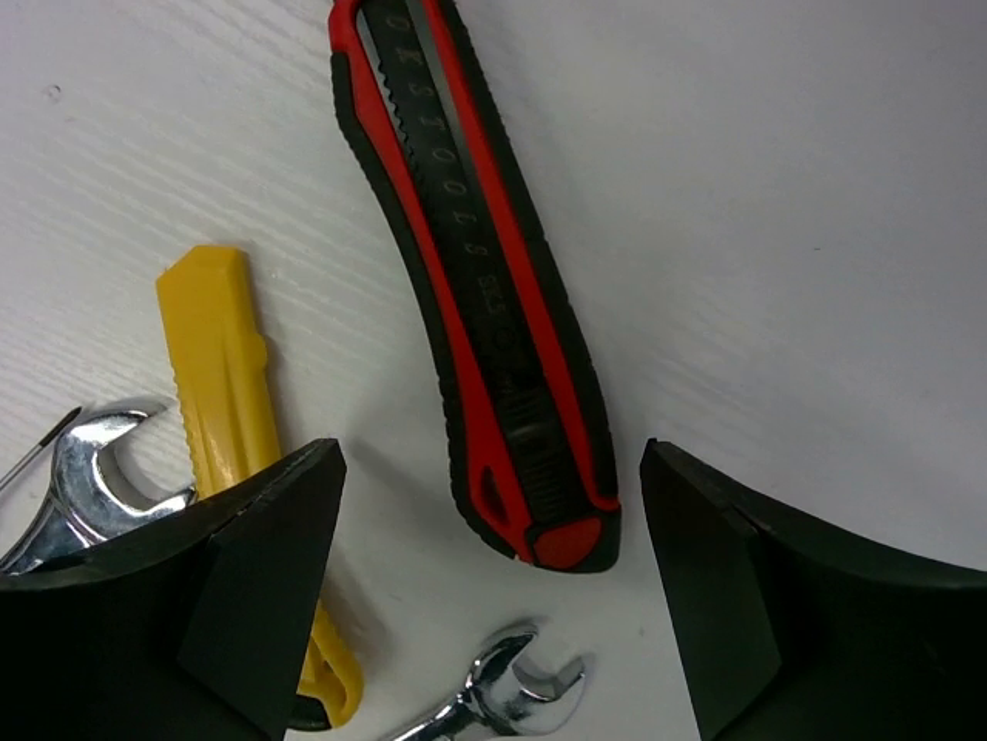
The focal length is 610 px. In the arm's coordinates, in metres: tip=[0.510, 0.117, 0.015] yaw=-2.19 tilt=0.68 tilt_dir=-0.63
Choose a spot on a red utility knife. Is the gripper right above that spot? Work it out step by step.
Red utility knife: at (478, 295)
Where the gripper would land: (488, 453)
Gap right in the image ≈ -0.001 m
Gap up in the image ≈ 0.038 m
Image right, in the arm's axes = (cos(yaw), sin(yaw)) = (cos(-2.19), sin(-2.19)) = (-0.580, -0.814)
Image up, in the arm's axes = (-sin(yaw), cos(yaw)) = (0.814, -0.580)
Move = gap right × image right + gap up × image up = -0.001 × (-0.580, -0.814) + 0.038 × (0.814, -0.580) = (0.032, -0.021) m
Goal = tip + move = (0.510, 0.117) + (0.032, -0.021) = (0.542, 0.096) m
Distance to move = √(0.032² + (-0.021)²) = 0.038 m
Lined up (within 0.02 m)? 0.038 ≥ 0.02, so no
